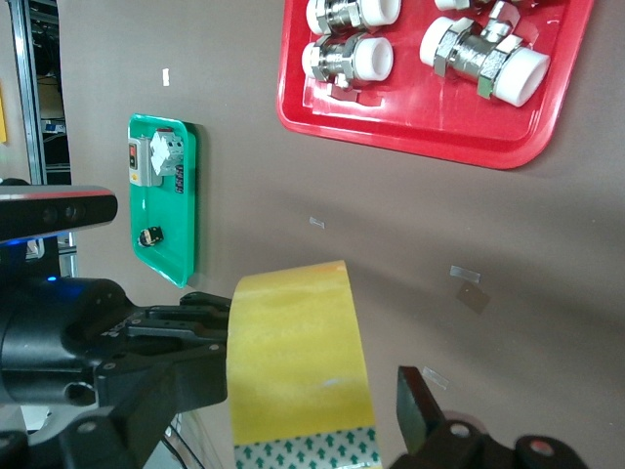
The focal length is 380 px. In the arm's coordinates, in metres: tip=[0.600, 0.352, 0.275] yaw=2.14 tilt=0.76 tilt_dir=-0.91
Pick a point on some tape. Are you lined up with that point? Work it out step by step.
Tape: at (298, 352)
Where the gripper would land, going straight down: (290, 373)
Error right in the picture ≈ 0.007 m
Error up in the picture ≈ 0.012 m
Picture right, in the arm's axes = (cos(yaw), sin(yaw)) = (cos(2.14), sin(2.14)) = (-0.539, 0.842)
Picture up, in the arm's axes = (-sin(yaw), cos(yaw)) = (-0.842, -0.539)
Move = error right * picture right + error up * picture up = 0.007 * (-0.539, 0.842) + 0.012 * (-0.842, -0.539) = (-0.014, -0.001) m
Goal = tip + move = (0.600, 0.352) + (-0.014, -0.001) = (0.586, 0.351) m
Length of the move = sqrt((-0.014)^2 + (-0.001)^2) = 0.014 m
Lined up (within 0.02 m)? 0.014 < 0.02, so yes
